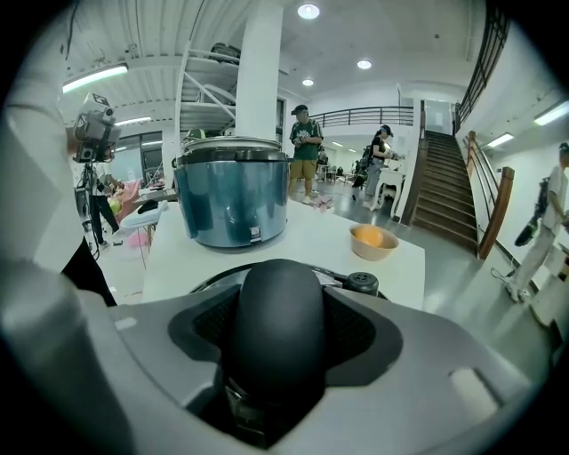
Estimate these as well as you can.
Compute the depth of the spot at pixel <183, 227> in camera coordinates. In inches, please. 14.7 in.
Please report the distance between the lens and the spot at pixel <204, 123>. In inches, please. 46.9 in.
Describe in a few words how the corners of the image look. Dark, with black fisheye vignetting
Say the depth of the cooker near <233, 200>. In inches, please. 8.3 in.
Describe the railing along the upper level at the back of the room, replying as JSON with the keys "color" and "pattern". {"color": "dark", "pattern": "horizontal bars"}
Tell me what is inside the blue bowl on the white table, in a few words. The bowl is tan, holding something orange.
